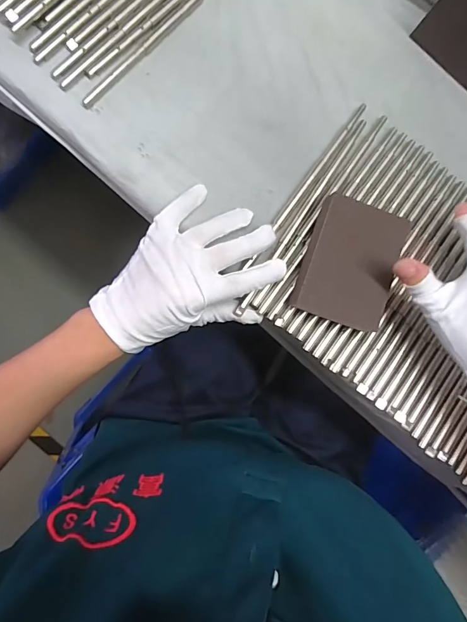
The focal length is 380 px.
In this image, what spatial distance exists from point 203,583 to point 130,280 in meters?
0.204

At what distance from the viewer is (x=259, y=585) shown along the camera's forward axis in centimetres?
19.8

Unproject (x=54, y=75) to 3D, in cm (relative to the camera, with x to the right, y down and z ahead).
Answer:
(-15.2, -20.1, 30.6)

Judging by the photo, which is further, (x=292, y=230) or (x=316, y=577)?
(x=292, y=230)

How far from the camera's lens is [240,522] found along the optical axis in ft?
0.745

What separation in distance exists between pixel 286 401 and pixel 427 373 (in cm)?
21.0

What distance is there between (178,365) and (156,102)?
28.1cm

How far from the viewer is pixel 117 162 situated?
0.315 metres

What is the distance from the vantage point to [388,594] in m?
0.225

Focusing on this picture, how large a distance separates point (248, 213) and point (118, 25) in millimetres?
199

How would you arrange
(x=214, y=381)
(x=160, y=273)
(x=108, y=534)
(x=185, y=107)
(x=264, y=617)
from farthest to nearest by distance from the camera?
(x=214, y=381), (x=185, y=107), (x=160, y=273), (x=108, y=534), (x=264, y=617)

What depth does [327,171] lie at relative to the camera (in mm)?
337

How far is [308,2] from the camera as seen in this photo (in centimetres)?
34.5

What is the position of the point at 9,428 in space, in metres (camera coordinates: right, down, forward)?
(-0.172, 0.089, 0.295)

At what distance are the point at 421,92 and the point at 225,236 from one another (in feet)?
0.776

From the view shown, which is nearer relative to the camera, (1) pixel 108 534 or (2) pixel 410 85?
(1) pixel 108 534

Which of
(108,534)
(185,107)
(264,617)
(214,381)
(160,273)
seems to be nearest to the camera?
(264,617)

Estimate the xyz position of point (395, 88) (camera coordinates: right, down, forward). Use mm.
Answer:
(151, -209, 351)

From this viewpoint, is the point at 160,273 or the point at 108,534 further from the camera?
the point at 160,273

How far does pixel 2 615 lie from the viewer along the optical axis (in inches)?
6.67

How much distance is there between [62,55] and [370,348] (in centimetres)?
36.5

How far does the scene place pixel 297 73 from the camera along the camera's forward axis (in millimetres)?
344

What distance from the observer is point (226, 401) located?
1.569ft
